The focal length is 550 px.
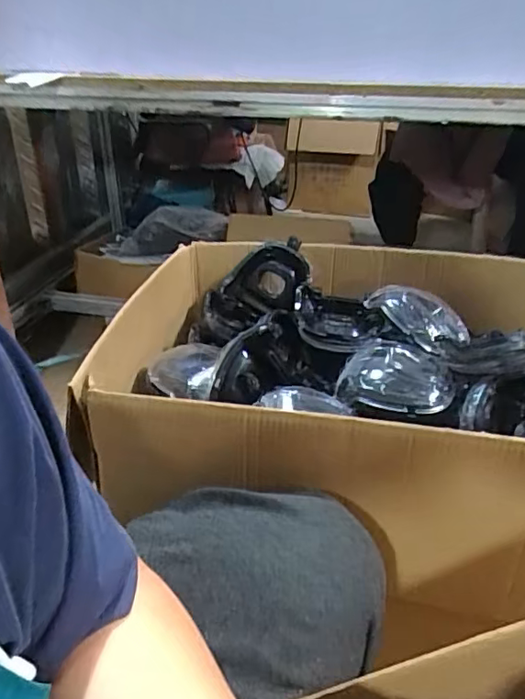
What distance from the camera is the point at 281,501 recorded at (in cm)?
48.5

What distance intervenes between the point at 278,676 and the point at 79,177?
1734mm

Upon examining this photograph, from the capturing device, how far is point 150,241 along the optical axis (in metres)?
1.498

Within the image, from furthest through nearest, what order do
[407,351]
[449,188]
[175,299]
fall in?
1. [449,188]
2. [175,299]
3. [407,351]

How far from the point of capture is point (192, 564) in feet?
1.410

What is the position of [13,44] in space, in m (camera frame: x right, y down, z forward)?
(-0.436, -0.534, 0.958)

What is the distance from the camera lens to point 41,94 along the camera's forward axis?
90.7 cm

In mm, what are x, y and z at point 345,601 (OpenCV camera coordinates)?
(66, 199, 433)

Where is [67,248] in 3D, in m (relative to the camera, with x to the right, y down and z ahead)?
(-0.556, -0.289, 1.561)

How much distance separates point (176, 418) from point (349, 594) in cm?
22.3

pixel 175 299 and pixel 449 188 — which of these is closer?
pixel 175 299

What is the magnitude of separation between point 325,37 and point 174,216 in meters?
1.009

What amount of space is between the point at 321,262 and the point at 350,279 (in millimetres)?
59

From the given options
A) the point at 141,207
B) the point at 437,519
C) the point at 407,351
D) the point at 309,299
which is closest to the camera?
the point at 437,519

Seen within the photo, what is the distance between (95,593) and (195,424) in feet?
0.843

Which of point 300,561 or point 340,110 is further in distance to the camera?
point 340,110

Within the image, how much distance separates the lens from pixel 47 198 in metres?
1.536

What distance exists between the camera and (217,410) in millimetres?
531

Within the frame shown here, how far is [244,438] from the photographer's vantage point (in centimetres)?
53.7

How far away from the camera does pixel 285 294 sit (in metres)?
0.901

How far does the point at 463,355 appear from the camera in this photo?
646 millimetres

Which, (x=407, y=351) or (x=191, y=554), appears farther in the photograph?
(x=407, y=351)

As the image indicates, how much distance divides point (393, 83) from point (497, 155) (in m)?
0.880
